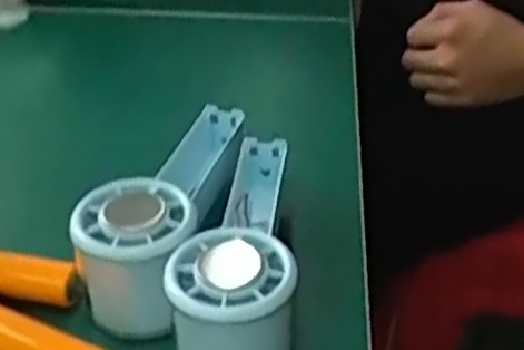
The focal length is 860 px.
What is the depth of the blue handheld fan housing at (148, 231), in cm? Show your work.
Opposite edges: (209, 103), (115, 337)
Real size ≈ 13.5 cm
Apparent size = sqrt((209 - 115)^2 + (337 - 103)^2) = 252 px
Distance from the camera = focal length * real size / apparent size = 860 * 13.5 / 252 = 46.1 cm
